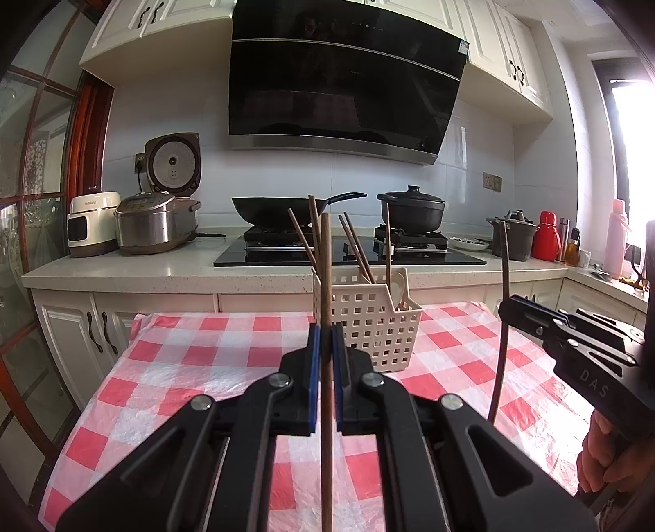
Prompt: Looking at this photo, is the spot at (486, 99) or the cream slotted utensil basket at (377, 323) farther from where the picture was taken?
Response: That's the spot at (486, 99).

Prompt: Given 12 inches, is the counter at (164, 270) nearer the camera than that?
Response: no

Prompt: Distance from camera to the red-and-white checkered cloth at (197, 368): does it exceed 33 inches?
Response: no

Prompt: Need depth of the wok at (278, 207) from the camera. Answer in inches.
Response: I'd estimate 26.6 inches.

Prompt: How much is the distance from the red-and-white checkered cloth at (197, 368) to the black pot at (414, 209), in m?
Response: I'd say 0.739 metres.

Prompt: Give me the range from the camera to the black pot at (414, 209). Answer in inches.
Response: It's 30.3 inches away.

